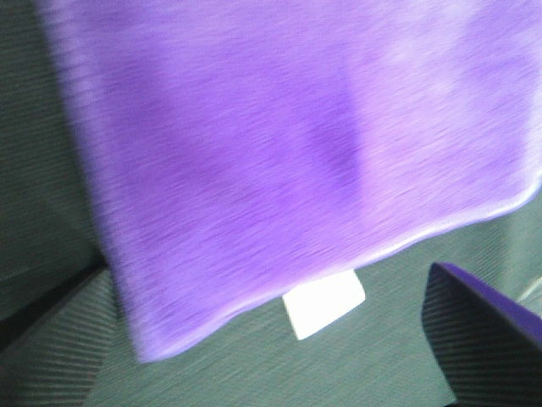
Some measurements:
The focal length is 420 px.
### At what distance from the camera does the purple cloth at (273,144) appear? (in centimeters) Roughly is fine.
~13 centimetres

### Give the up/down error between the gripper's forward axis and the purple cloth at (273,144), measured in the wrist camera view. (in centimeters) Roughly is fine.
4 centimetres up

